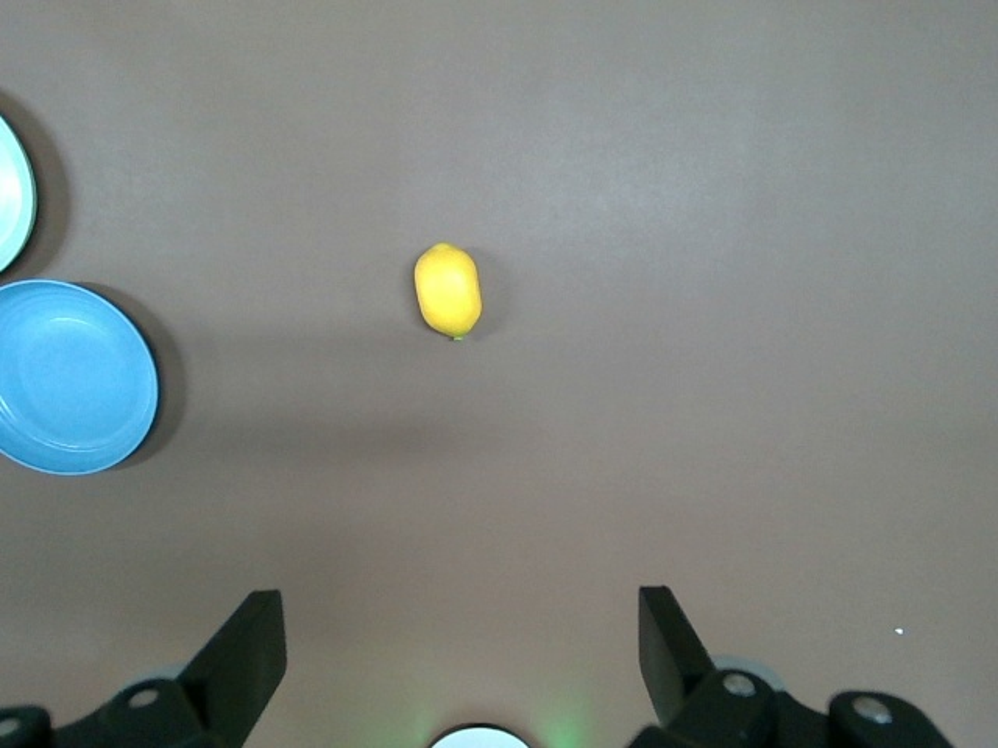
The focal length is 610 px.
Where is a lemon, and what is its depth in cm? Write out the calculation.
Location: (448, 292)
Edges: (440, 243), (456, 338)
Size in pixels = sqrt((456 - 440)^2 + (338 - 243)^2) = 96 px
Physical size ≈ 9.0 cm
Distance from the camera = focal length * physical size / size in pixels = 610 * 9.0 / 96 = 57.2 cm
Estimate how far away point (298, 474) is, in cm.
63.4
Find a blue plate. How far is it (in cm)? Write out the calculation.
Location: (78, 366)
Edges: (78, 287), (78, 474)
Size in pixels = 474 - 287 = 187 px
Physical size ≈ 18.9 cm
Distance from the camera = focal length * physical size / size in pixels = 610 * 18.9 / 187 = 61.7 cm
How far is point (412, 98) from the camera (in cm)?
56.1
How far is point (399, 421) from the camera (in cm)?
62.3
